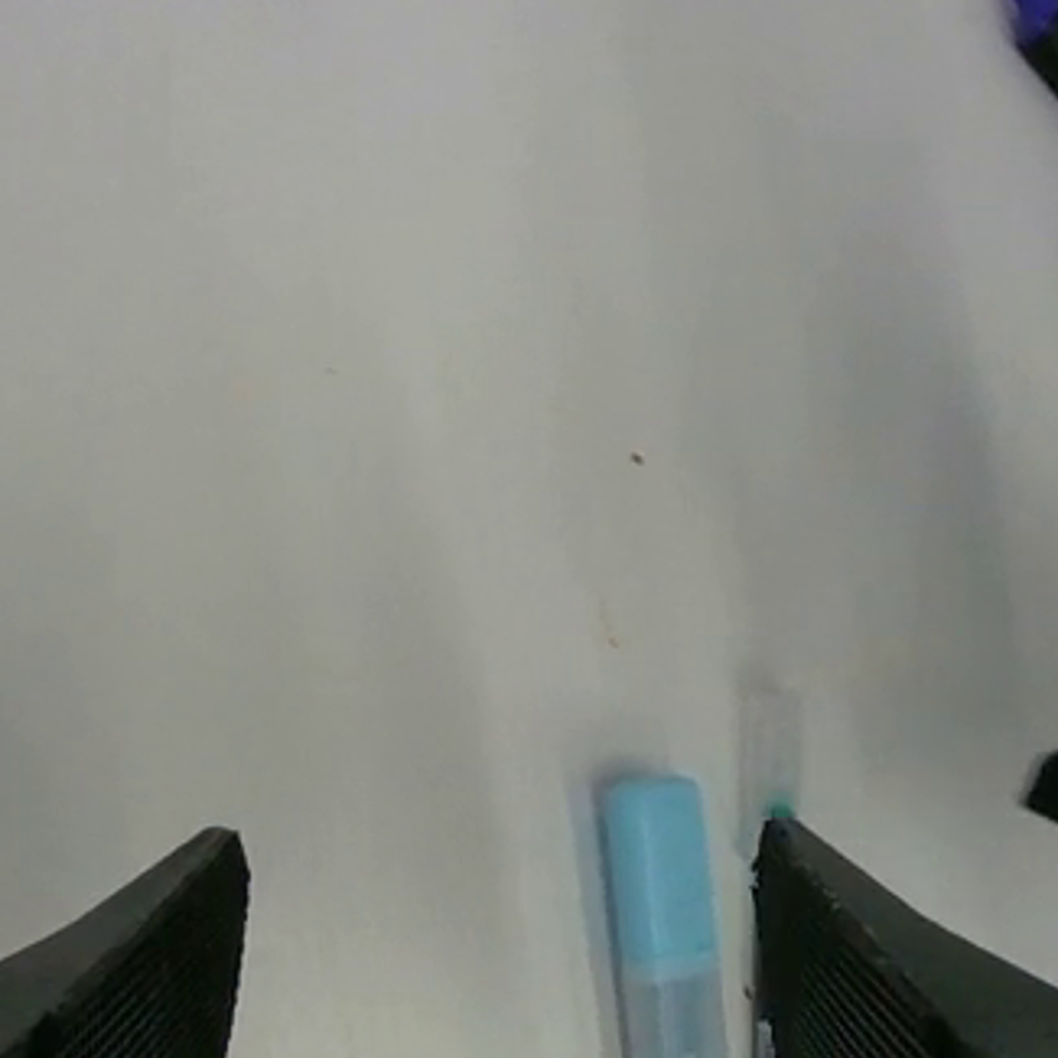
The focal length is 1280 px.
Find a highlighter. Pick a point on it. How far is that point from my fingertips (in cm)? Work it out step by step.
Where the fingertips would meet: pixel (492, 852), depth ~ 14.9 cm
Highlighter: pixel (659, 867), depth ~ 29.0 cm
Forward = object depth - fingertip depth = 29.0 - 14.9 = 14.1 cm
Right of the fingertips ~ 3.6 cm
Down from the fingertips ~ 2.1 cm
Distance = sqrt(forward**2 + right**2 + down**2) = sqrt(14.1**2 + 3.6**2 + 2.1**2) = 14.7 cm
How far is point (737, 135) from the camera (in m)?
0.363
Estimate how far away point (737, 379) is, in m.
0.348
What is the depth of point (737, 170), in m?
0.360
